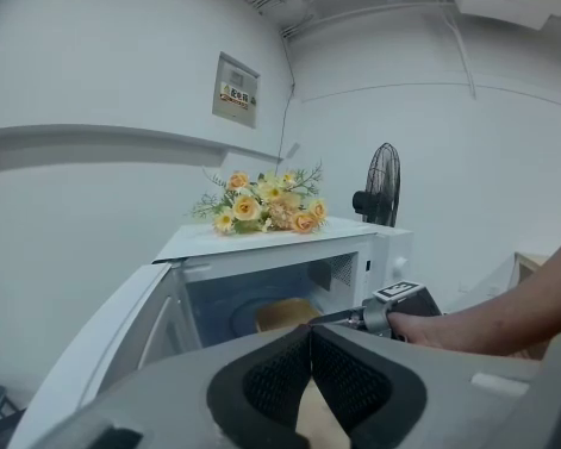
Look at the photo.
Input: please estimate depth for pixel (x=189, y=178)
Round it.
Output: 125 centimeters
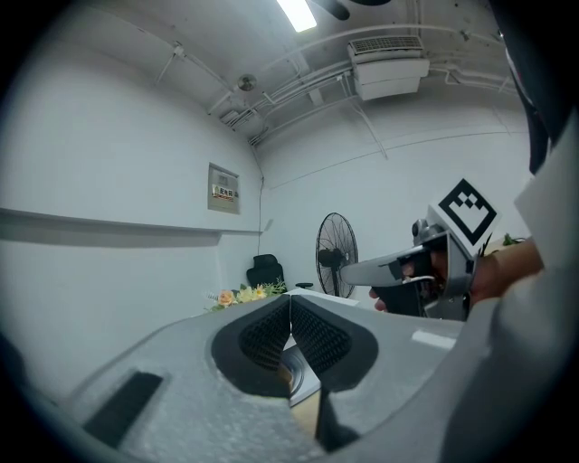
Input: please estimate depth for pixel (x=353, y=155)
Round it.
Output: 153 centimeters
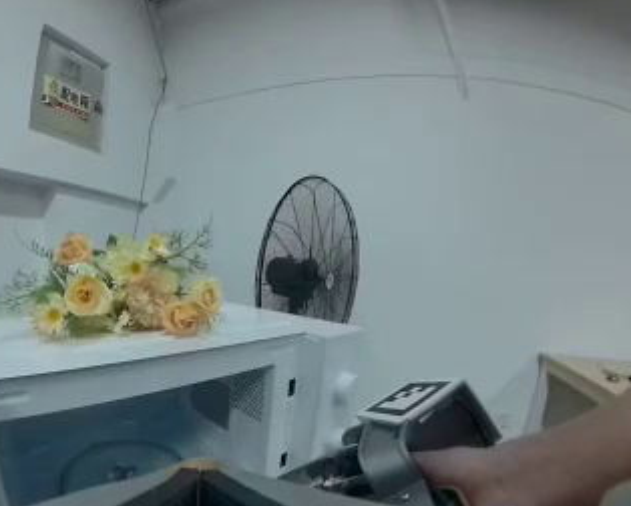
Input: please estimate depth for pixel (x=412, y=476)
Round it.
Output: 15 centimeters
